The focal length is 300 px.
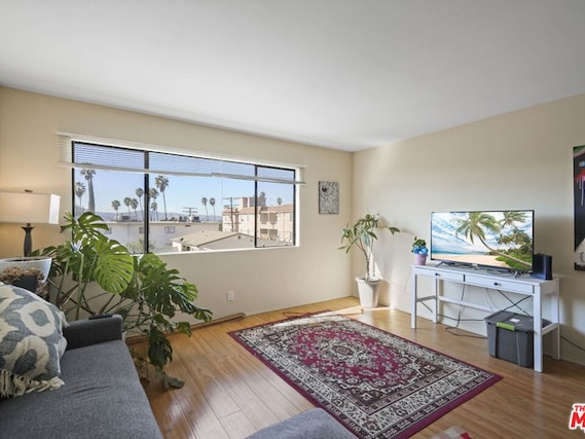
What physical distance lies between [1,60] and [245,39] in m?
1.75

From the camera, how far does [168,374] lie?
2.38 meters

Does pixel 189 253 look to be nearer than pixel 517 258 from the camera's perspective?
No

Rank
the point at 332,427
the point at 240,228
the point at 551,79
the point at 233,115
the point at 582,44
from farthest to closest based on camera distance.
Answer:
1. the point at 240,228
2. the point at 233,115
3. the point at 551,79
4. the point at 582,44
5. the point at 332,427

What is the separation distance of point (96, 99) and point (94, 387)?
97.9 inches

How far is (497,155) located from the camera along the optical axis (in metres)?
3.18

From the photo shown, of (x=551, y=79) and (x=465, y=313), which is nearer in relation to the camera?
(x=551, y=79)

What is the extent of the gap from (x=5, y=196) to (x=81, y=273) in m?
0.84

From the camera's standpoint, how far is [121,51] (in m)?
2.00

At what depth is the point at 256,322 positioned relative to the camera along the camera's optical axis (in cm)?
359

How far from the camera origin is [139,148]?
123 inches

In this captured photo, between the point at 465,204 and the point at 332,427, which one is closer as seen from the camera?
the point at 332,427

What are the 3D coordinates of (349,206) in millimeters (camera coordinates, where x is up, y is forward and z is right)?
(213, 4860, 906)

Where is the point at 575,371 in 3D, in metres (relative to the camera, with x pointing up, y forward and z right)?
(-1.24, 2.48, 2.30)

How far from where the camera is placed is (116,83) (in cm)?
245

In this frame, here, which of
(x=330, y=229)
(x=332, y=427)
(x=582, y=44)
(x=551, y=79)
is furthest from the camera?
(x=330, y=229)

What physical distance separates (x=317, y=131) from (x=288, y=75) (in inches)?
56.5

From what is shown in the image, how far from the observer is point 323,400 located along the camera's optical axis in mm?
2058

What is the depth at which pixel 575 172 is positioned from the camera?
8.76 feet

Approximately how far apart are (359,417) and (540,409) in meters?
1.18

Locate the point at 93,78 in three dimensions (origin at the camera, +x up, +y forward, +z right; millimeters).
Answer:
(1105, 2362, -1566)

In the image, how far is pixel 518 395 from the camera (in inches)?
83.3

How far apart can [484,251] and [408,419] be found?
1.89 m
